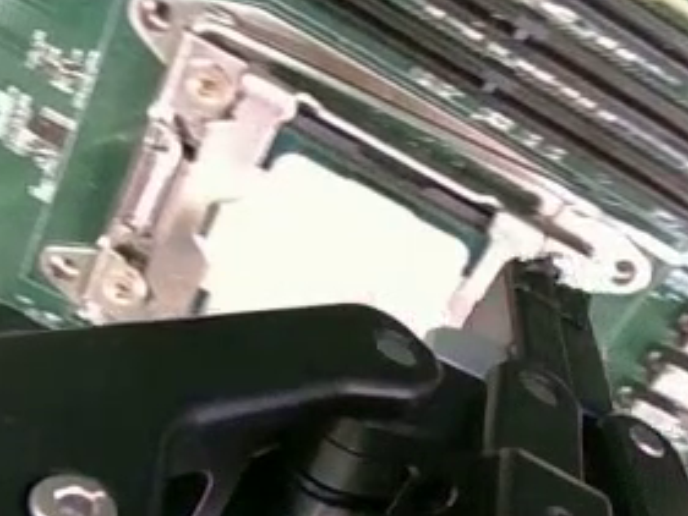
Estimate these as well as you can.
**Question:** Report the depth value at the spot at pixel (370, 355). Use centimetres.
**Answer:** About 11.3 cm from the camera.

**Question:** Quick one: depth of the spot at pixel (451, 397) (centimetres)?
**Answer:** Roughly 11.9 cm.

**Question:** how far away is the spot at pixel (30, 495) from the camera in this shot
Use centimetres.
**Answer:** It's 7.5 cm away.

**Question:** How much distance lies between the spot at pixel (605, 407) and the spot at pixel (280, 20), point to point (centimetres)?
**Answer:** Approximately 8.4 cm.

